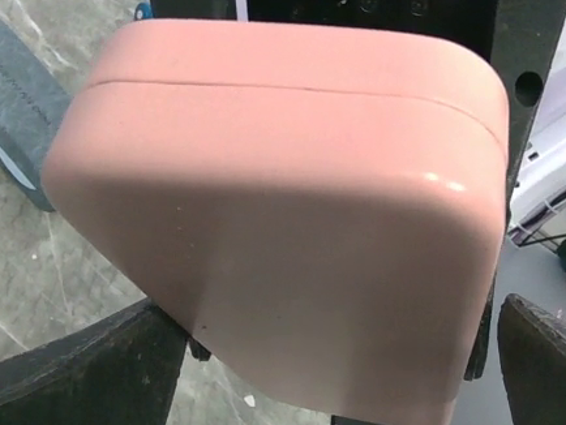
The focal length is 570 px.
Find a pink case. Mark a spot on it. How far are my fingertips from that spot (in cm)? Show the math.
Where the fingertips would meet: at (340, 302), depth ~ 14.9 cm
Pink case: at (274, 170), depth ~ 7.2 cm
Forward = object depth - fingertip depth = 7.2 - 14.9 = -7.7 cm
Right of the fingertips ~ -0.5 cm
Down from the fingertips ~ -2.6 cm
Straight-line distance = sqrt(forward**2 + right**2 + down**2) = sqrt((-7.7)**2 + (-0.5)**2 + (-2.6)**2) = 8.1 cm
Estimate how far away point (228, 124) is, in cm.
7.5
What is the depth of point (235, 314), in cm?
11.6
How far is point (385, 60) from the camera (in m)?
0.079
